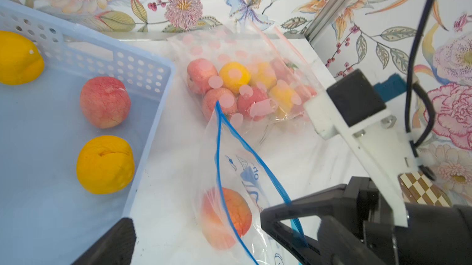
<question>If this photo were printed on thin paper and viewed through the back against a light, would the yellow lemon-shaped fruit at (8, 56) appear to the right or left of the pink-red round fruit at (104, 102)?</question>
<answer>Right</answer>
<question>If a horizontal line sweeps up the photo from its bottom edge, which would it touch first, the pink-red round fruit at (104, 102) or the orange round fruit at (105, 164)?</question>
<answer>The orange round fruit</answer>
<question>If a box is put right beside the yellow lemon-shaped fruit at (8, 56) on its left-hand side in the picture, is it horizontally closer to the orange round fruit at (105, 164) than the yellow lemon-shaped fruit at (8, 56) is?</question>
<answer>No</answer>
